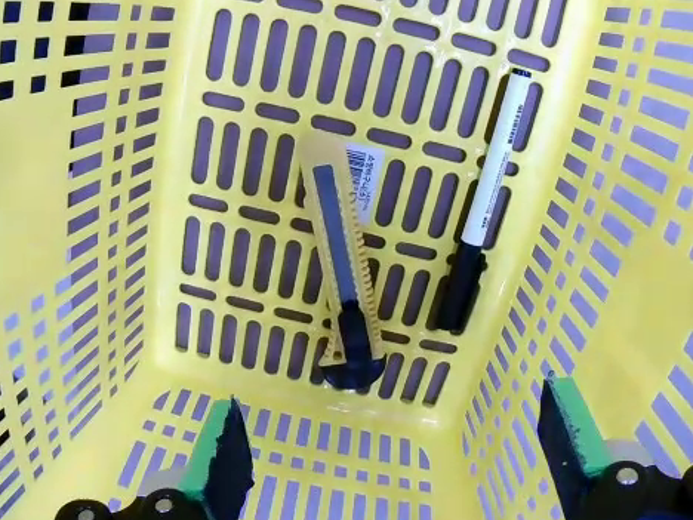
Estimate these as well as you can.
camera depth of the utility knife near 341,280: 27.5 cm
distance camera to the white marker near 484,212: 25.2 cm
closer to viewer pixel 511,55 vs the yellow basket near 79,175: the yellow basket near 79,175
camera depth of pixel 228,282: 29.0 cm
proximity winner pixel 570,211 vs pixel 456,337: pixel 570,211
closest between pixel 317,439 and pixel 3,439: pixel 3,439
